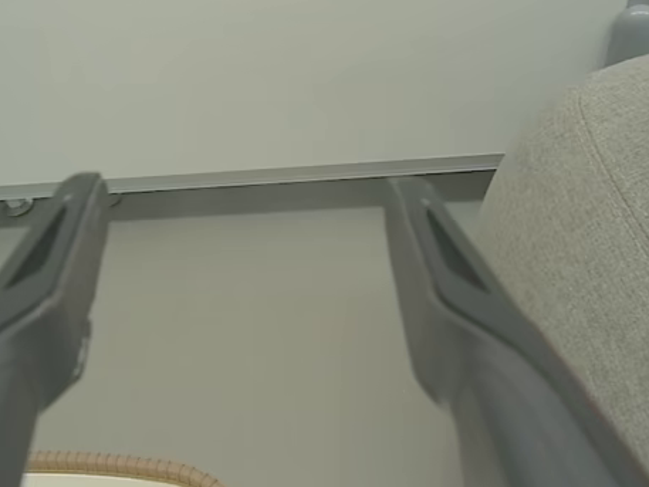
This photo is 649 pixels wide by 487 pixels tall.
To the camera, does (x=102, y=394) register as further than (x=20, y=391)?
Yes

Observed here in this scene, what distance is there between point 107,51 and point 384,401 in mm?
405

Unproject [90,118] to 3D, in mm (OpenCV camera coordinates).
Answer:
(-241, -127, 687)

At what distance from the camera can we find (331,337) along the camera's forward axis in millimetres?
682

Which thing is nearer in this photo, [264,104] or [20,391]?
[20,391]

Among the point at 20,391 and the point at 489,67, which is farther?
the point at 489,67

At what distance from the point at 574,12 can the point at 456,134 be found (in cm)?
15.9

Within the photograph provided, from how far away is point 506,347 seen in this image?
83mm

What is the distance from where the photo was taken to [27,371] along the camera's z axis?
0.080 metres

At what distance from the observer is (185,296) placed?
726mm

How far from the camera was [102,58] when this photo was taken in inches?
25.12

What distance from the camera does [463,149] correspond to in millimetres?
740

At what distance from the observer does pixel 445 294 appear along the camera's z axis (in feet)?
0.293

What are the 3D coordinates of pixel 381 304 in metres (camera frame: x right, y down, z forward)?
(0.053, 0.058, 0.710)

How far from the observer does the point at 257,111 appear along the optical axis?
69.2cm

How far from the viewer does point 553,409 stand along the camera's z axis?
7.6cm

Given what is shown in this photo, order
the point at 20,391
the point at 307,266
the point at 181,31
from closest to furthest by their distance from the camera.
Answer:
the point at 20,391 < the point at 181,31 < the point at 307,266

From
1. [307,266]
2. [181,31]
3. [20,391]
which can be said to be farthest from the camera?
[307,266]

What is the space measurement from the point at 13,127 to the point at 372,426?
45.6 centimetres

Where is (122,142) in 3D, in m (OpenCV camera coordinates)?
(-0.212, -0.104, 0.711)

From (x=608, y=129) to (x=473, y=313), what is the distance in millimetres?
304

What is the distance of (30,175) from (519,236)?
0.554 m

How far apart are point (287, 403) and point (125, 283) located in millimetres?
229
